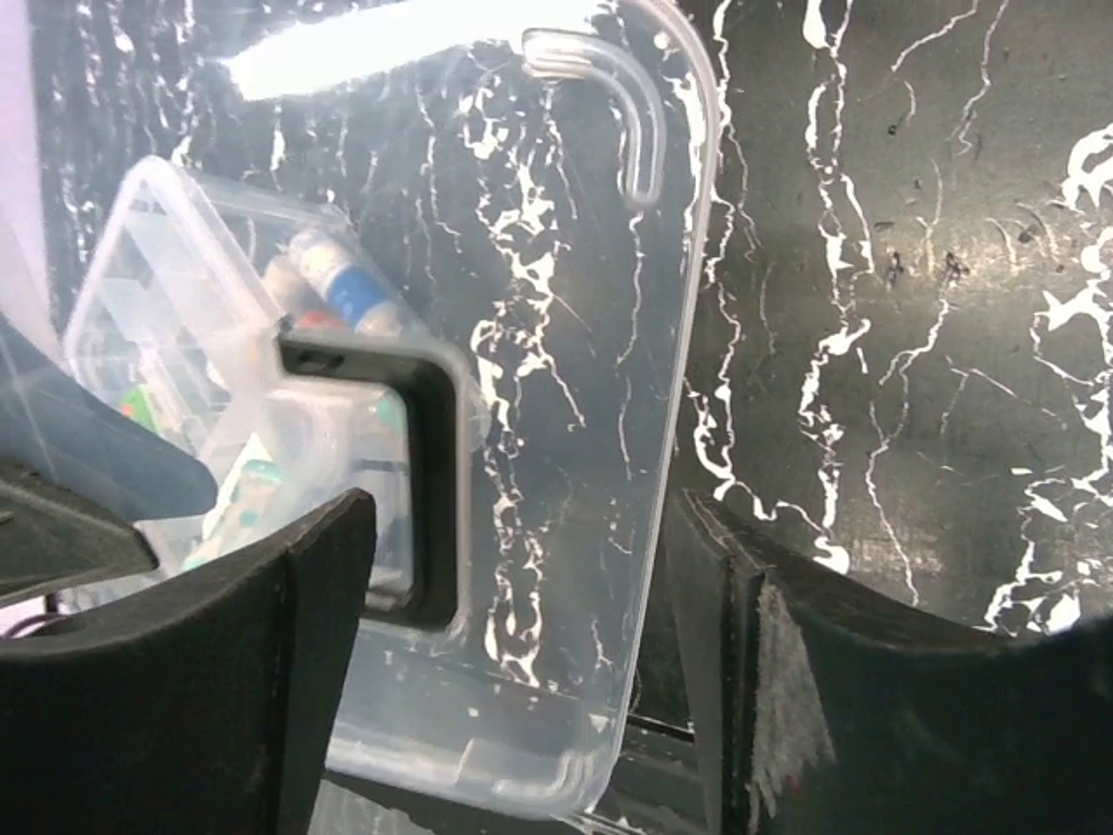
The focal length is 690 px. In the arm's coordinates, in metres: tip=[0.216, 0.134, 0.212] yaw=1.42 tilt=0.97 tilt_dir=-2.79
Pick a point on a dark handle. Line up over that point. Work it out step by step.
Dark handle: at (439, 599)
Where the gripper would land: (777, 436)
Gap right in the picture: about -0.026 m
Gap up in the picture: about -0.027 m
Picture right, in the arm's axes = (cos(yaw), sin(yaw)) = (cos(1.42), sin(1.42)) = (0.150, 0.989)
Picture up, in the arm's axes = (-sin(yaw), cos(yaw)) = (-0.989, 0.150)
Move = gap right * picture right + gap up * picture up = -0.026 * (0.150, 0.989) + (-0.027) * (-0.989, 0.150) = (0.023, -0.030) m
New position = tip + move = (0.216, 0.134) + (0.023, -0.030) = (0.239, 0.104) m
Distance to move = sqrt(0.023^2 + (-0.030)^2) = 0.038 m
Lined up to begin with (within 0.02 m)? 0.038 >= 0.02, so no
